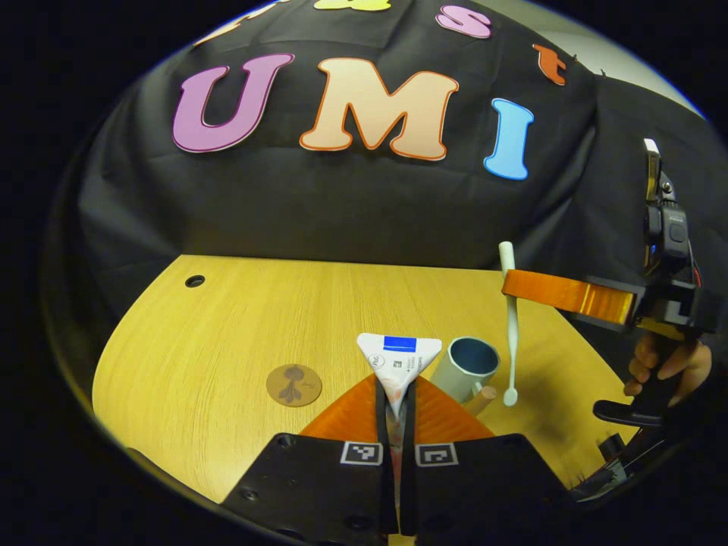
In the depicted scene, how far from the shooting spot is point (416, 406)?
9.9 cm

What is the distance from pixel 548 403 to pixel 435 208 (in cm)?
60.6

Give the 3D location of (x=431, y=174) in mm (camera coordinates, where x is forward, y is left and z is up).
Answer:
(569, -169, 294)

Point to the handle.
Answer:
[483, 400]

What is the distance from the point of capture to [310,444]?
65mm

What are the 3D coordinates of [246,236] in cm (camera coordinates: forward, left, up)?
(58.3, 31.4, 10.9)

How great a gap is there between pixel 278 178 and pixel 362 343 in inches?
20.35

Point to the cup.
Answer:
(471, 367)

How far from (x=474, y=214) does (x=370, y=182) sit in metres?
0.340

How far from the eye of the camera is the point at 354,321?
48.9cm

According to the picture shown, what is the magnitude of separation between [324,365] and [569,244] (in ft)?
3.023

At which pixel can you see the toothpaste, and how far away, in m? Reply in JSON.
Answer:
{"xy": [399, 362], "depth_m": 0.130}

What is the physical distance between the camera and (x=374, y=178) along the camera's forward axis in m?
0.555

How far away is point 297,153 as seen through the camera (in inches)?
19.07

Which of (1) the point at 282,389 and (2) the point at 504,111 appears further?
(2) the point at 504,111

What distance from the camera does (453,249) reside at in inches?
28.67

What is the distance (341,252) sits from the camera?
2.180 feet

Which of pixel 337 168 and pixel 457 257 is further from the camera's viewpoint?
pixel 457 257

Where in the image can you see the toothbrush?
(510, 326)

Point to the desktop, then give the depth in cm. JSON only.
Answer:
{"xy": [233, 334], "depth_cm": 40.0}

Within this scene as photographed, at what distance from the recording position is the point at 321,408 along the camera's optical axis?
11.64 inches
